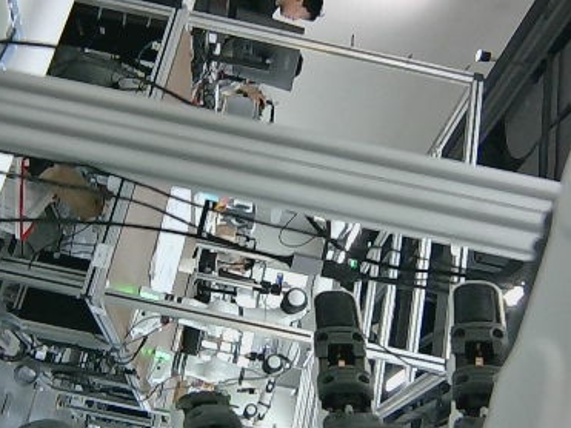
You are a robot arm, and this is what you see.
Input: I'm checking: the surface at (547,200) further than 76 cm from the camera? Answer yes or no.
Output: no
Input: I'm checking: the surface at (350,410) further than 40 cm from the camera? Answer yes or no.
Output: no
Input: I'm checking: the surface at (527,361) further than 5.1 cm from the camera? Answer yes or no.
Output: yes
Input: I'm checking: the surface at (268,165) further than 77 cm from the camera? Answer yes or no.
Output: no
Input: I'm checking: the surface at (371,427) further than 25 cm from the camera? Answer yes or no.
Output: no
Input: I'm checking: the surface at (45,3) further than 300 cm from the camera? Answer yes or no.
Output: no
